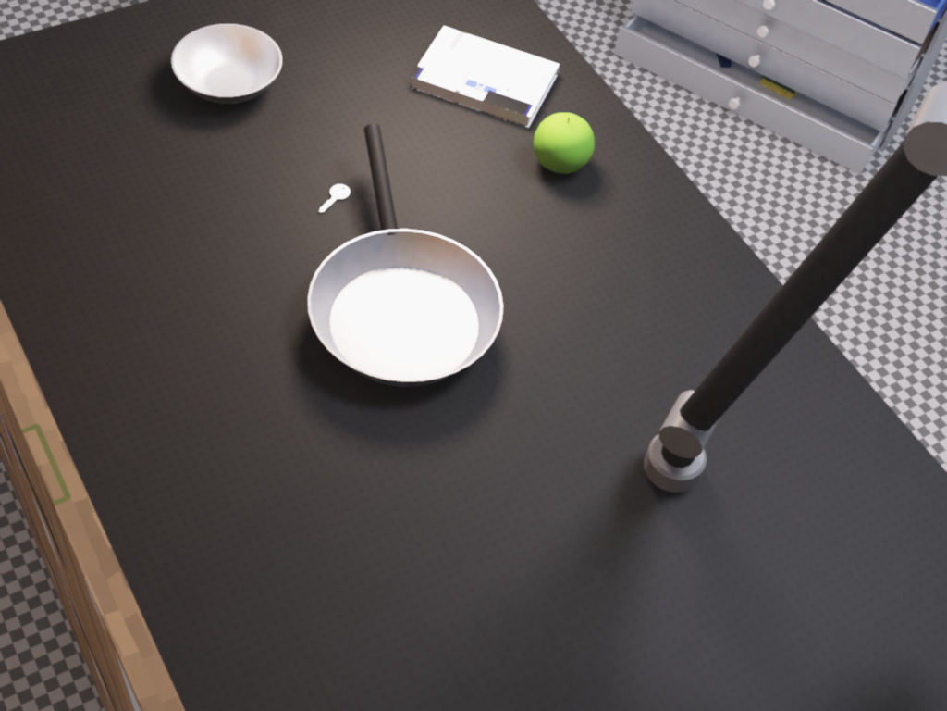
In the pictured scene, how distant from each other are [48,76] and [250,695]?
977mm

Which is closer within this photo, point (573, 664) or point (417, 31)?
point (573, 664)

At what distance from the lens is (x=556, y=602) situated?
1401 mm

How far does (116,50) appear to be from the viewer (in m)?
1.86

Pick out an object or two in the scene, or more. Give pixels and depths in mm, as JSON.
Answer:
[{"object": "pan", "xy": [403, 297], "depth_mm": 1631}, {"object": "key", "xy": [336, 195], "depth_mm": 1726}]

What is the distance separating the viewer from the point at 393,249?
1.65 meters

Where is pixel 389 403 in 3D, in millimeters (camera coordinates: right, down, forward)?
(-101, 57, 1538)

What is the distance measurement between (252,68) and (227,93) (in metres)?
0.06

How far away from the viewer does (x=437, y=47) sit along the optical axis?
1.90 metres

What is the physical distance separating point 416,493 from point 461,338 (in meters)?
0.23

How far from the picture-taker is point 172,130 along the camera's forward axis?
5.830ft

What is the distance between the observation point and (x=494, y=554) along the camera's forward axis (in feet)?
4.69

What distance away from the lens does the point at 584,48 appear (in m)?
3.38

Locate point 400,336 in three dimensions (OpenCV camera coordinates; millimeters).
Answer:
(-90, -24, 1594)

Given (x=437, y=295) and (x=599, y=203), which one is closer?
(x=437, y=295)

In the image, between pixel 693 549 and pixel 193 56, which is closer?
pixel 693 549

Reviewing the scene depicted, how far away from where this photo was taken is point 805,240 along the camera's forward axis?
9.950 ft

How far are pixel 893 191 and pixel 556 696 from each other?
623mm
